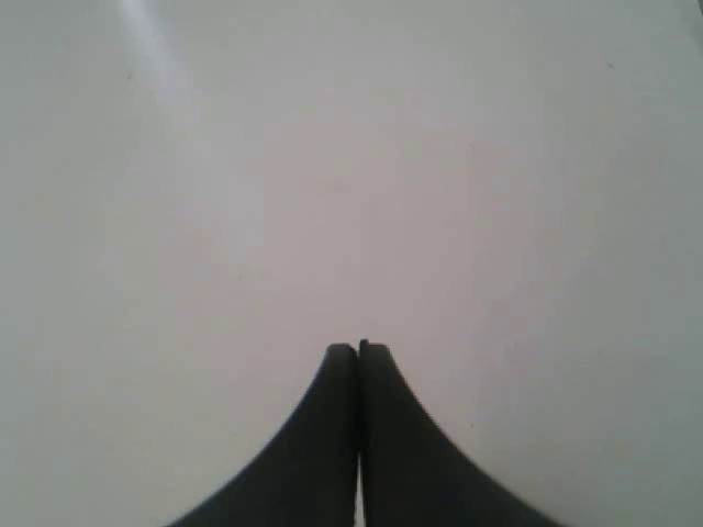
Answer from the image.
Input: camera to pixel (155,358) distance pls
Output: I'd estimate 26.3cm.
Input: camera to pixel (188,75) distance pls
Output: I'd estimate 44.6cm.
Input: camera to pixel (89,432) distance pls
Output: I'd estimate 24.2cm.
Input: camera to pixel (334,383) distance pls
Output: I'd estimate 9.6cm.
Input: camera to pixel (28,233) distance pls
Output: I'd estimate 33.9cm.
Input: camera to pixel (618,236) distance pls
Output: I'd estimate 27.8cm.
